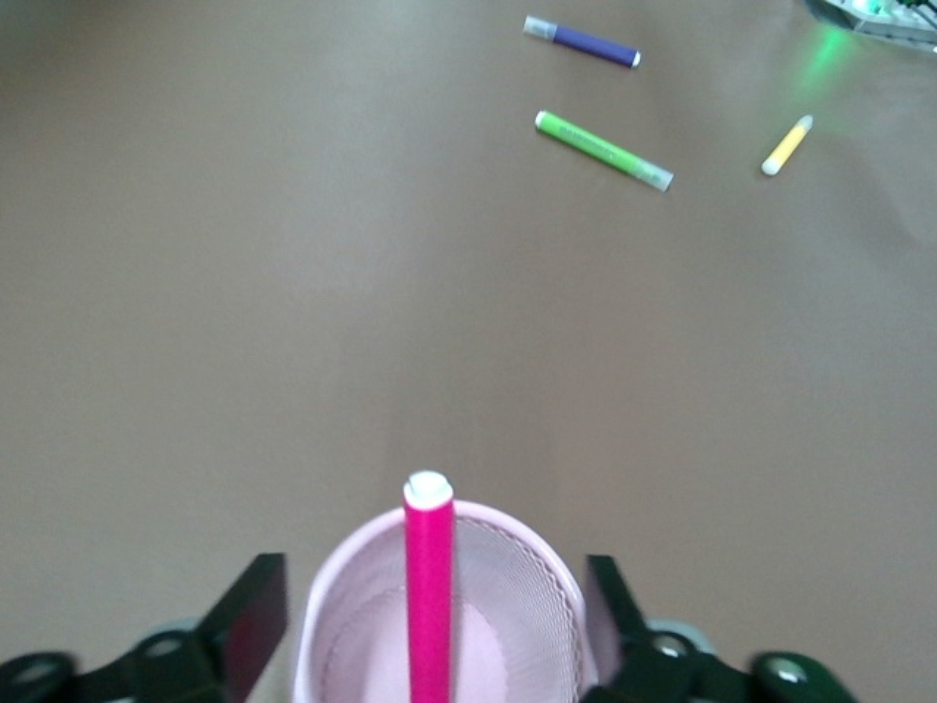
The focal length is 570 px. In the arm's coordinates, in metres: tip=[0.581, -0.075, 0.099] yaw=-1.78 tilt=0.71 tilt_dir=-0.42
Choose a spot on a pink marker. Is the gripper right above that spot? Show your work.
Pink marker: at (428, 491)
Going straight down, the gripper lands at: (429, 591)
Offset right in the image ≈ -0.004 m
Offset up in the image ≈ 0.024 m
Image right, in the arm's axes = (cos(yaw), sin(yaw)) = (cos(-1.78), sin(-1.78)) = (-0.208, -0.978)
Image up, in the arm's axes = (-sin(yaw), cos(yaw)) = (0.978, -0.208)
Move = offset right · image right + offset up · image up = -0.004 · (-0.208, -0.978) + 0.024 · (0.978, -0.208) = (0.024, -0.001) m
Target = tip + move = (0.581, -0.075) + (0.024, -0.001) = (0.605, -0.076) m
Distance to move = √(0.024² + (-0.001)²) = 0.024 m
Lined up (within 0.02 m)? 0.024 ≥ 0.02, so no
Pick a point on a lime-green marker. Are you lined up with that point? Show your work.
Lime-green marker: at (548, 123)
Going straight down, the gripper lands at: (429, 591)
Offset right in the image ≈ 0.102 m
Offset up in the image ≈ 0.412 m
Image right, in the arm's axes = (cos(yaw), sin(yaw)) = (cos(-1.78), sin(-1.78)) = (-0.208, -0.978)
Image up, in the arm's axes = (-sin(yaw), cos(yaw)) = (0.978, -0.208)
Move = offset right · image right + offset up · image up = 0.102 · (-0.208, -0.978) + 0.412 · (0.978, -0.208) = (0.382, -0.185) m
Target = tip + move = (0.581, -0.075) + (0.382, -0.185) = (0.963, -0.260) m
Distance to move = √(0.382² + (-0.185)²) = 0.424 m
Lined up (within 0.02 m)? 0.424 ≥ 0.02, so no
